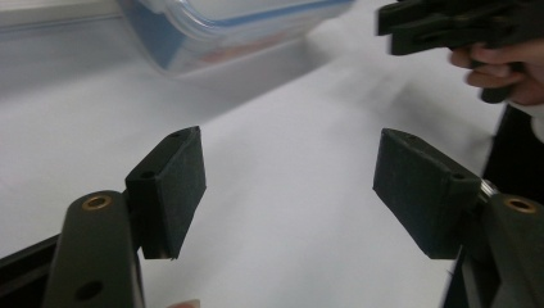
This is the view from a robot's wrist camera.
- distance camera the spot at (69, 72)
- Around 16.7 cm
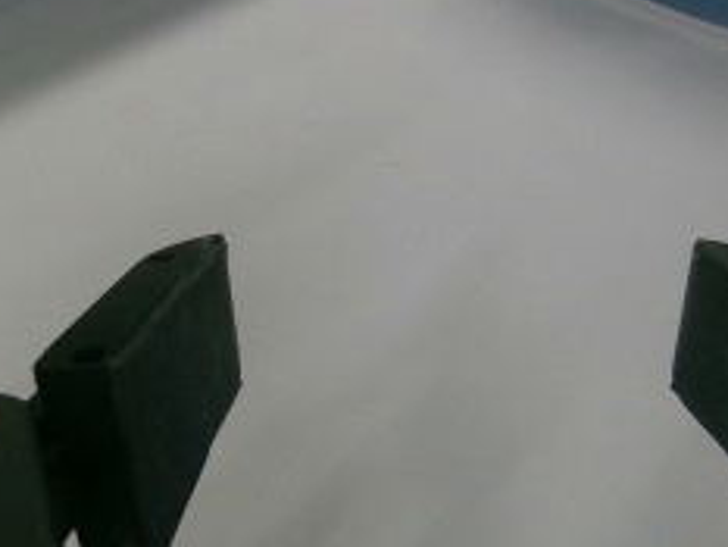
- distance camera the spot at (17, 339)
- Around 17.0 cm
